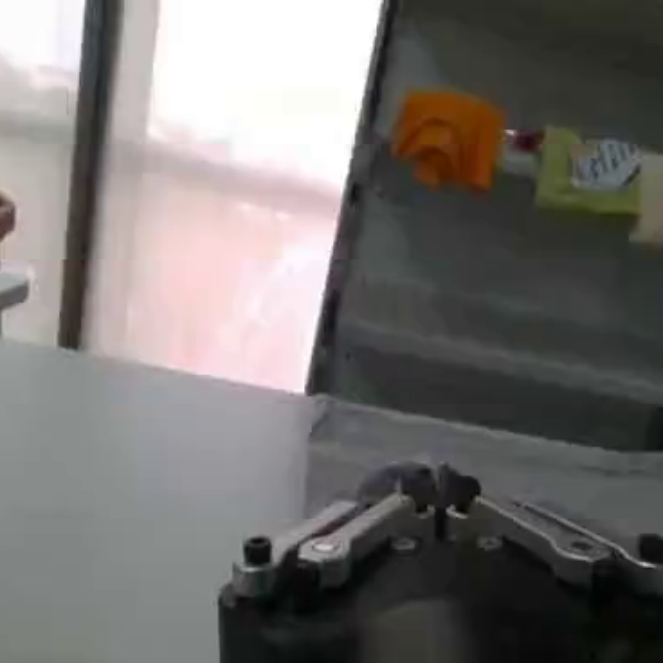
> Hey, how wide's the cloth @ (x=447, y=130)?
0.18 m
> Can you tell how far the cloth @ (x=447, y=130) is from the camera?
1.00 m
